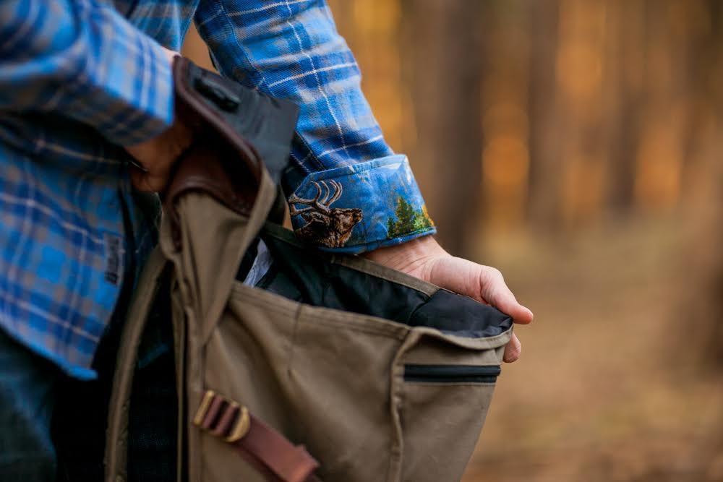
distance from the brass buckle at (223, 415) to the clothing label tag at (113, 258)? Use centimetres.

15.8 centimetres.

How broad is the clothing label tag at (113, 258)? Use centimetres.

1.2 centimetres.

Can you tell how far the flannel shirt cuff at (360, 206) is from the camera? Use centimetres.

99.4 centimetres.

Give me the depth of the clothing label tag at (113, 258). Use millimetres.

886 millimetres.

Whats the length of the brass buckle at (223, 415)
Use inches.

1.6 inches.

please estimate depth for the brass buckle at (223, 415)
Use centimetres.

83.6 centimetres.

